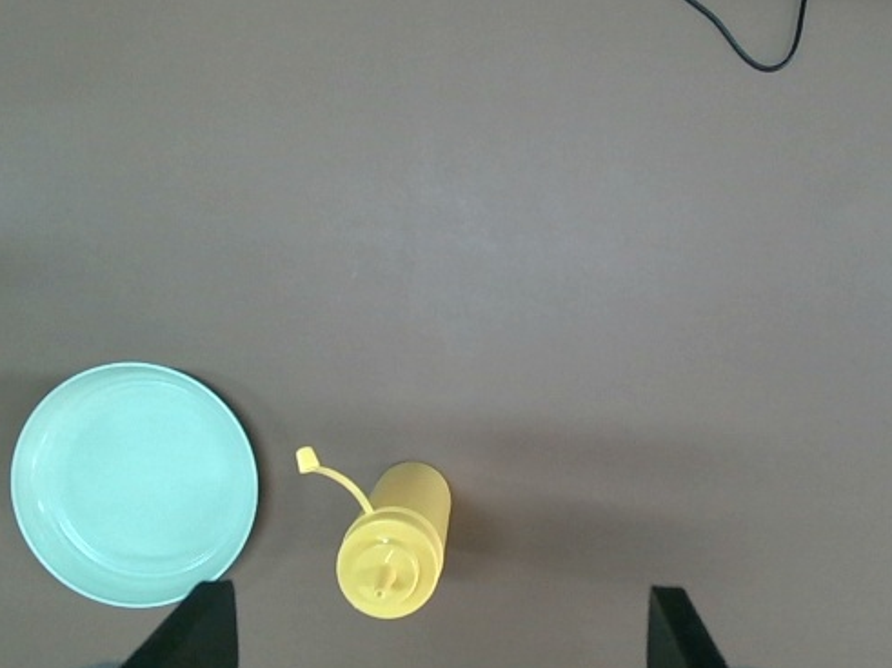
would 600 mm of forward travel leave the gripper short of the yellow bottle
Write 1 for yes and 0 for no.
0
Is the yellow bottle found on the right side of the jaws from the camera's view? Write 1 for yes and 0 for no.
0
